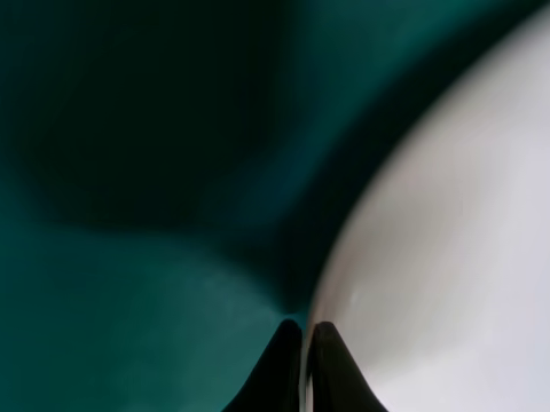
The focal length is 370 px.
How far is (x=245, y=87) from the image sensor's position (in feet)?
0.256

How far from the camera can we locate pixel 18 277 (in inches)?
3.67

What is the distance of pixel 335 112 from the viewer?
0.273 feet

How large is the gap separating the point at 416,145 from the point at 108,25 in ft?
0.235

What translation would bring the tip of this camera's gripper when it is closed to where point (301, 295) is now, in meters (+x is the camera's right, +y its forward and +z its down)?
(0.000, 0.008, -0.009)

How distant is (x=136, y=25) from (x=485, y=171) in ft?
0.295

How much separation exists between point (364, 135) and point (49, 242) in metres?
0.077

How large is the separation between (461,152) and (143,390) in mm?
114

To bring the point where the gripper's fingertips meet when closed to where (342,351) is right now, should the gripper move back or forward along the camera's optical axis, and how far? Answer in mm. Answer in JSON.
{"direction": "back", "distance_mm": 21}

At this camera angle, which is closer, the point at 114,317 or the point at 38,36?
the point at 38,36

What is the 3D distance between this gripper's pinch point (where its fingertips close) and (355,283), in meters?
0.021

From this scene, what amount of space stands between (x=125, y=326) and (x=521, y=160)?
4.60 inches

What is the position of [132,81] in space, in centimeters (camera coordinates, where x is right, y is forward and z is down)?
(-2.8, 7.6, -2.5)

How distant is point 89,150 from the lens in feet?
0.268

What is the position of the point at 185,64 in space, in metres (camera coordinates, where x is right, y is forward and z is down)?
(-0.018, 0.075, -0.028)

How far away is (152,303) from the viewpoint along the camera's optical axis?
0.100 metres

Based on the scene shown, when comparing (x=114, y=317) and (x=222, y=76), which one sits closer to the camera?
(x=222, y=76)

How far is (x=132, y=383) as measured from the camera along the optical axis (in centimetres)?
11.3

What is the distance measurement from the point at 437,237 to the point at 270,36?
2.71 inches

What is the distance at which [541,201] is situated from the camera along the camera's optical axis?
102 millimetres

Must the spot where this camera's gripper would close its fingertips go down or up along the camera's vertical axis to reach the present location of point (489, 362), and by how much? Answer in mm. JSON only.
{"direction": "down", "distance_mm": 20}

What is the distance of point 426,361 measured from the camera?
117 millimetres

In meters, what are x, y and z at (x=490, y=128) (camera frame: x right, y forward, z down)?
(0.057, 0.092, -0.020)

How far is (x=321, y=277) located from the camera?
0.102 metres

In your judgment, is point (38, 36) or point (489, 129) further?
point (489, 129)
